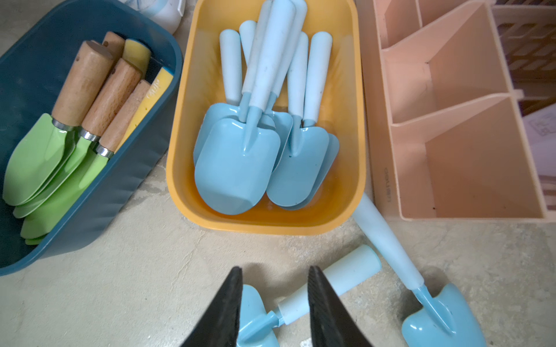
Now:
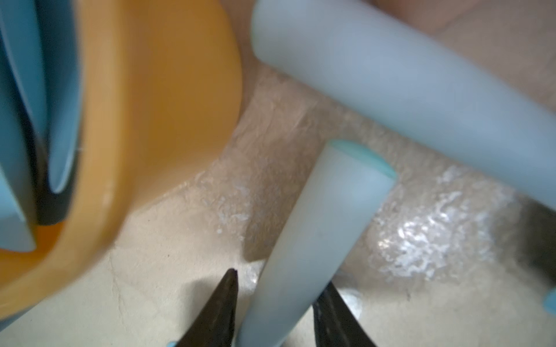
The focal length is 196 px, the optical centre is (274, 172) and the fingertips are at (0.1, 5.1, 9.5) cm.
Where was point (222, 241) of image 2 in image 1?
[282, 256]
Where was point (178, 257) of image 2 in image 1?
[250, 255]
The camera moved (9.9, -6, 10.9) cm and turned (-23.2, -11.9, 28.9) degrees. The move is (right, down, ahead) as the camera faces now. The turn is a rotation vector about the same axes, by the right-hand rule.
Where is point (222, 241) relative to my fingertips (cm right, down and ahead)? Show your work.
In image 1: (282, 256)
Lens distortion: small
Without the rotation = (282, 256) rotated by (23.2, 11.9, -28.9) degrees = (340, 153)
Parallax in x = 340 - 222 = 118 px
Pixels from centre = 340 - 274 = 66 px
Depth = (focal length * move right - pixels from centre * move ahead) / parallax = (196 * 9.9 - 66 * 10.9) / 118 = (1940.4 - 719.4) / 118 = 1221 / 118 = 10.3 cm
Right of the camera ~ -2.8 cm
Down from the camera ~ 3.4 cm
From the fingertips = (right, down, depth) - fingertips = (-2.8, 3.4, 10.3) - (0.1, 5.1, 9.5) = (-2.9, -1.7, 0.8) cm
Between the fingers? maybe
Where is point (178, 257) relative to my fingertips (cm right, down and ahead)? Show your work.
In image 1: (250, 255)
Lens distortion: small
Without the rotation = (250, 255) rotated by (23.2, 11.9, -28.9) degrees = (311, 166)
Parallax in x = 311 - 178 = 133 px
Pixels from centre = 311 - 274 = 37 px
Depth = (focal length * move right - pixels from centre * move ahead) / parallax = (196 * 9.9 - 37 * 10.9) / 133 = (1940.4 - 403.3) / 133 = 1537.1 / 133 = 11.6 cm
Right of the camera ~ -5.7 cm
Down from the camera ~ 4.7 cm
From the fingertips = (right, down, depth) - fingertips = (-5.7, 4.7, 11.6) - (0.1, 5.1, 9.5) = (-5.8, -0.4, 2.1) cm
Between the fingers? no
